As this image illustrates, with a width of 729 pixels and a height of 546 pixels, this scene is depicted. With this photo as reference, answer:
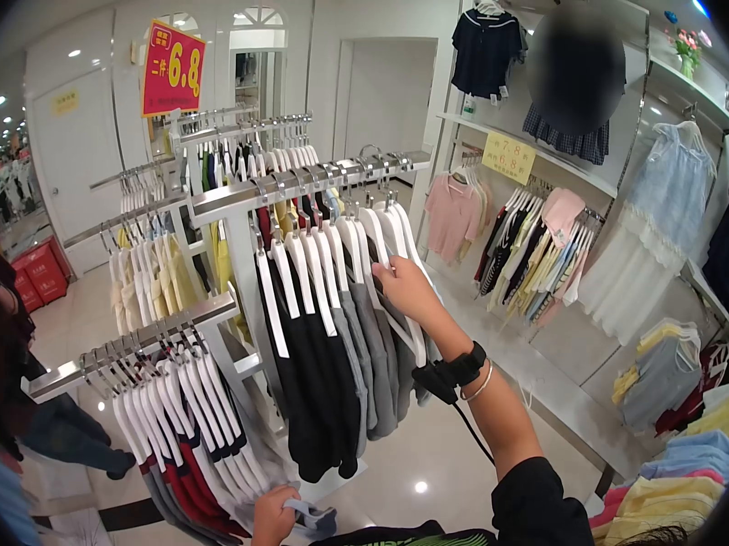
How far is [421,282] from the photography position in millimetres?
346

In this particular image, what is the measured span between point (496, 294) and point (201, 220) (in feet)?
5.414

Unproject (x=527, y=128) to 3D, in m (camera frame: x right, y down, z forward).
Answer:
(0.787, -0.687, 1.056)

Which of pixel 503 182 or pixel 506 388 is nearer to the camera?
pixel 506 388

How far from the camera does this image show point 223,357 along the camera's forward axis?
383 mm

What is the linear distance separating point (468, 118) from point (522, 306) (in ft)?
4.143

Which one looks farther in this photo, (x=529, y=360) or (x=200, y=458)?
(x=529, y=360)

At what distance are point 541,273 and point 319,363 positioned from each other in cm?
131.8

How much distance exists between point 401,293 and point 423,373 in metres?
0.110

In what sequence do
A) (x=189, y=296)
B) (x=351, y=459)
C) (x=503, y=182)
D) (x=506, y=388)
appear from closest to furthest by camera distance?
(x=506, y=388) → (x=351, y=459) → (x=189, y=296) → (x=503, y=182)

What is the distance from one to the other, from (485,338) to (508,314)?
1.235ft

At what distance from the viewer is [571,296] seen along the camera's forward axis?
1.110m

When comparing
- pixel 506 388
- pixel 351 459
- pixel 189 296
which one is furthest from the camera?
pixel 189 296

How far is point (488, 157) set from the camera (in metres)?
1.371

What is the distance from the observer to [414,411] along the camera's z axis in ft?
3.853

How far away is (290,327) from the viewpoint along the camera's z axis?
351 millimetres

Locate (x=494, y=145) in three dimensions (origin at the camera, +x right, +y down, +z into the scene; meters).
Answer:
(0.713, -0.689, 1.304)

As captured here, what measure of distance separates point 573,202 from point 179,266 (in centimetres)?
162.4

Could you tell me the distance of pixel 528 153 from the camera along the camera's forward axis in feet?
3.810

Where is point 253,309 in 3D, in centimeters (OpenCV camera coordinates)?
(-16.0, 5.4, 38.4)

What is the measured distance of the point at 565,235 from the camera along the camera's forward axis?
44.10 inches

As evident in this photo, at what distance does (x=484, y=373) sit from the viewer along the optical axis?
304 millimetres
